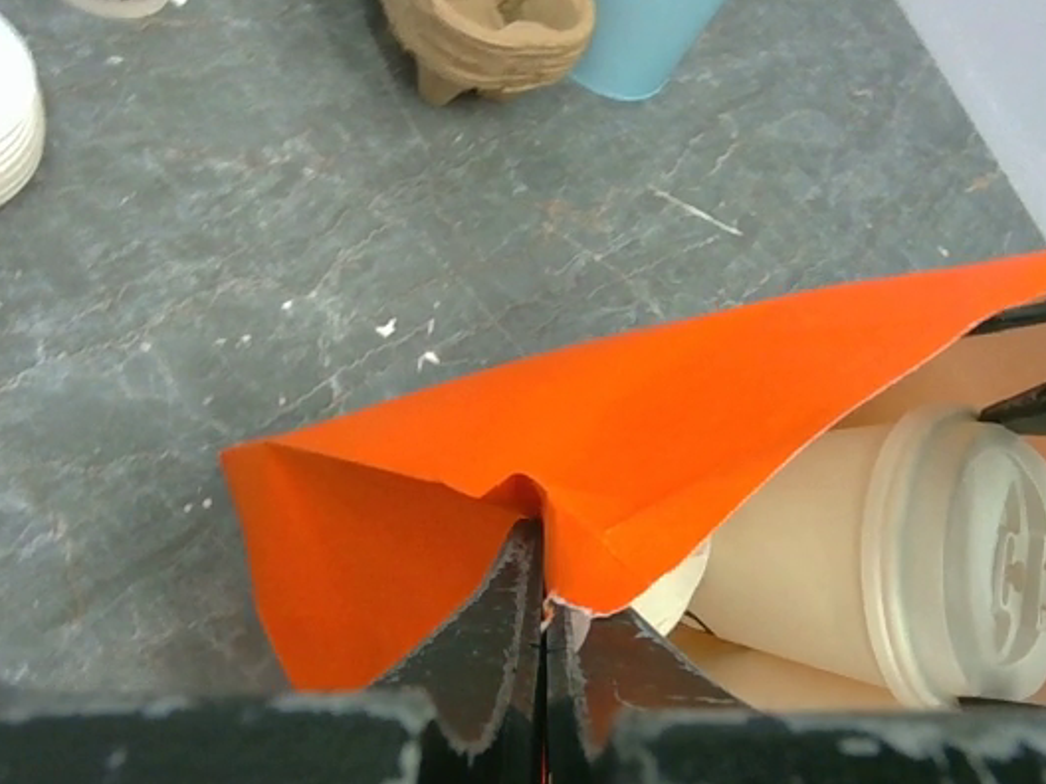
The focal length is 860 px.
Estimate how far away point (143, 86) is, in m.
0.401
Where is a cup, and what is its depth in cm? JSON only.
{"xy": [886, 579], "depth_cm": 21.8}
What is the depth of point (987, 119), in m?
0.768
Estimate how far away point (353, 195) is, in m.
0.430
